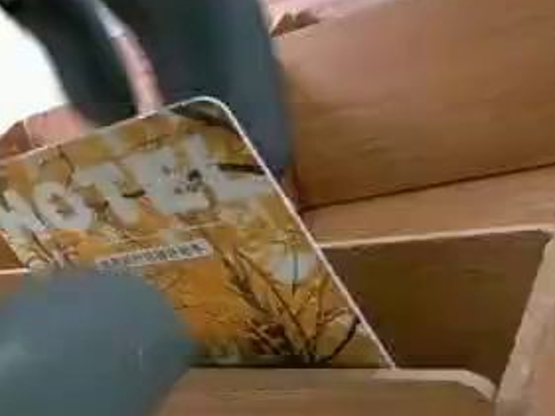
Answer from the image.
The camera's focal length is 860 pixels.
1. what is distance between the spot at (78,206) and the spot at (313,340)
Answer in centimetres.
3.6
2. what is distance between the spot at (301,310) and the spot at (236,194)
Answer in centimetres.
1.9
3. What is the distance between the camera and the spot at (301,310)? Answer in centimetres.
11.2
